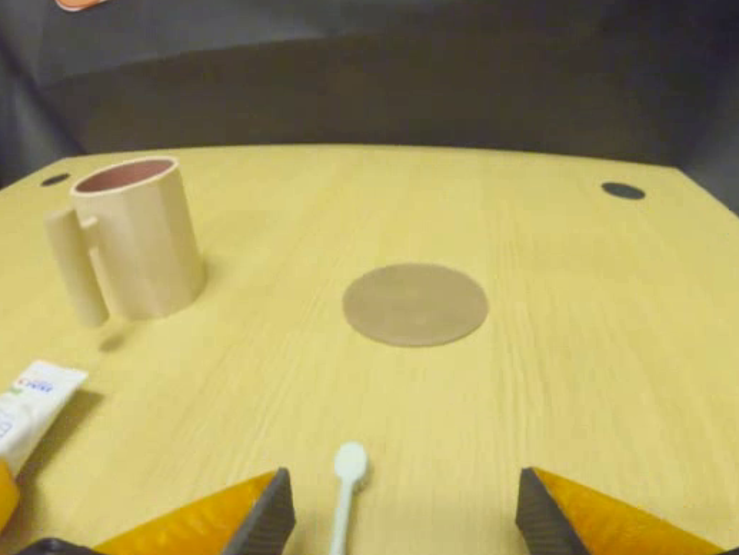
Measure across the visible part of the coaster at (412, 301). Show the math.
Actual size ≈ 9.9 cm
Opposite edges: (343, 305), (488, 305)
Apparent size = 488 - 343 = 145 px
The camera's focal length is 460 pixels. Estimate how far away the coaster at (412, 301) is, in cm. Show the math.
Distance = focal length × actual size / apparent size = 460 × 9.9 / 145 = 31.4 cm
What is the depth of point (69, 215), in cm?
19.8
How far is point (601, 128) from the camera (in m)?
0.58
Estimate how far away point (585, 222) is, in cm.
44.3
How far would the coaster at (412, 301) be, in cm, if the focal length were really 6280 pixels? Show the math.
Distance = focal length × actual size / apparent size = 6280 × 9.9 / 145 = 428.8 cm
